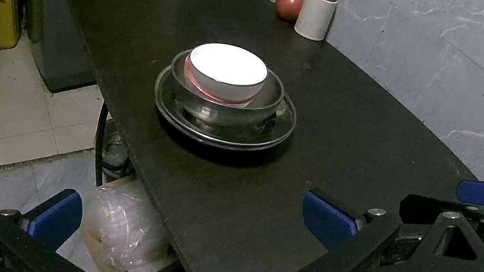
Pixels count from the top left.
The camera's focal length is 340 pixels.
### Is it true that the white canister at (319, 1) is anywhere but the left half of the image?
yes

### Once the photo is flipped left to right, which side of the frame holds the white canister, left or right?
left

